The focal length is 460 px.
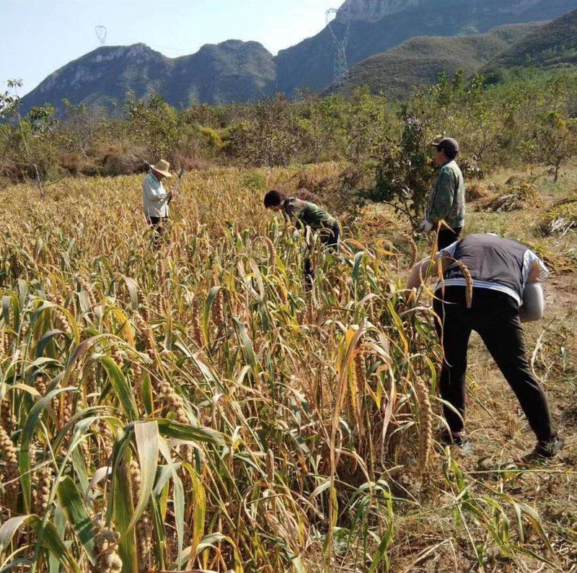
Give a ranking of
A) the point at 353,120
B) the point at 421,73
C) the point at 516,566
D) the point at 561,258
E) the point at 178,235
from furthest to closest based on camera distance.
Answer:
the point at 421,73 > the point at 353,120 > the point at 561,258 > the point at 178,235 > the point at 516,566

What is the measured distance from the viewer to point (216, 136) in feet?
87.1

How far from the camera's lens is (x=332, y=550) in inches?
57.3

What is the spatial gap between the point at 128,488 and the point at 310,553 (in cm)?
117

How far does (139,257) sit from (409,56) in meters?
74.3

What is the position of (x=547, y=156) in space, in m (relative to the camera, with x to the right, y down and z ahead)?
(6.84, -3.44, 12.11)

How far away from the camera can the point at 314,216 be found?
4070 mm

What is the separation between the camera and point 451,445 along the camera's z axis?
2195mm

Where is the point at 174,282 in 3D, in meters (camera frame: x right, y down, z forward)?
(-0.54, -0.02, 2.17)

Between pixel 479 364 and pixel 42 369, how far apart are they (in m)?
2.81

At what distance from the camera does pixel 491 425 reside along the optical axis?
2.48 m

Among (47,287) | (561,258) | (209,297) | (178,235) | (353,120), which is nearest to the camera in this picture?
(209,297)

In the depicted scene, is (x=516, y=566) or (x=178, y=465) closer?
(x=178, y=465)

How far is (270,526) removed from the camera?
1.35 m

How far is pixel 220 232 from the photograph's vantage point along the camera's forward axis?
18.9 ft

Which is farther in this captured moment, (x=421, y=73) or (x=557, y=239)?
(x=421, y=73)

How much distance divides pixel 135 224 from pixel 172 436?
5.33 meters

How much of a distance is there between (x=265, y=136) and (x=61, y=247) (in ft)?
52.8

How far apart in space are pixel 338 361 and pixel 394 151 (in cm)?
603

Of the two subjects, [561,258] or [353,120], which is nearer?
[561,258]

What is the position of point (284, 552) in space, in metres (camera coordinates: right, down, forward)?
(-0.01, 0.84, 1.45)

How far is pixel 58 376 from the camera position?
34.9 inches

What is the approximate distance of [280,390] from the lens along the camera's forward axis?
1825 millimetres
